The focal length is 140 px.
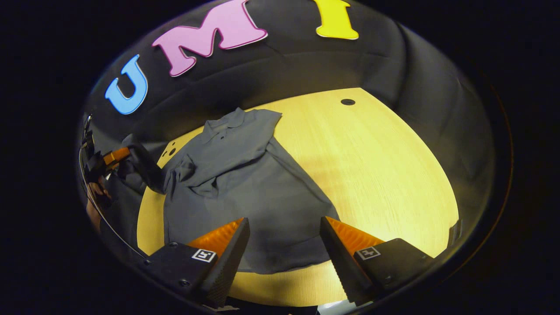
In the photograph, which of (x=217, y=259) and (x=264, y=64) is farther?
(x=264, y=64)

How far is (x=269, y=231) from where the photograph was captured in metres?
0.231

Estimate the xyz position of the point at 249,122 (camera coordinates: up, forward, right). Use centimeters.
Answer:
(16.7, 50.4, -11.9)

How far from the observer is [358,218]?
0.207 m

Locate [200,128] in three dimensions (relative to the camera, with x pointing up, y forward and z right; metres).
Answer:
(0.199, 0.647, -0.435)

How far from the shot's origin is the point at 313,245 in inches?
7.64

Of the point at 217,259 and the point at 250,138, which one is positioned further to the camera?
the point at 250,138

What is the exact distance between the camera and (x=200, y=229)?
0.866 feet

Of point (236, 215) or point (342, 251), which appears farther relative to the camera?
point (236, 215)

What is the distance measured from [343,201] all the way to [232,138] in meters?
0.403

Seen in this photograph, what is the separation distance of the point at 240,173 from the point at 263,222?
0.514 ft

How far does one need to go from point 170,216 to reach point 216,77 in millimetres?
567

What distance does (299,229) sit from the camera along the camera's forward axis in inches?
8.70

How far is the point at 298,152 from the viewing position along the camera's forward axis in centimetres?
35.2

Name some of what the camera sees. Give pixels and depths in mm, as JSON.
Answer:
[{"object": "pale wooden desk", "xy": [385, 166], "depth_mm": 252}, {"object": "grey garment", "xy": [245, 188], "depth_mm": 308}]

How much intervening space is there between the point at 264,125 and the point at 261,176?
0.202 m

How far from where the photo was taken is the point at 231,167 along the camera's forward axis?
13.79 inches

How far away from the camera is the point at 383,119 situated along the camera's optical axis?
1.123 feet
